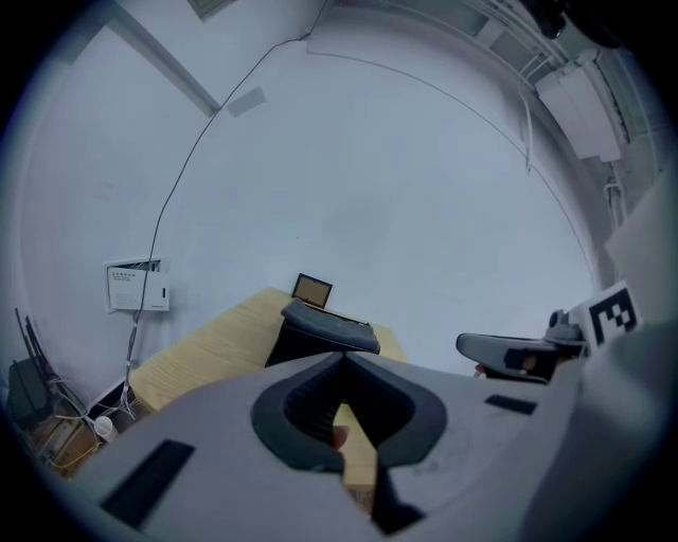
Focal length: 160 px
Taking depth into account, what's the distance between the spot at column 333, row 311 and the spot at column 470, row 170 (inches)?
Answer: 39.9 inches
Where along the depth axis is the spot at column 470, row 170, counting from the camera (inches)?
Answer: 24.6 inches
At what distance from the camera does the spot at column 320, row 140 appear (inches)?
Answer: 23.0 inches
If I'm looking through this camera, how far away is the spot at column 270, row 233 (inches)?
Answer: 24.9 inches
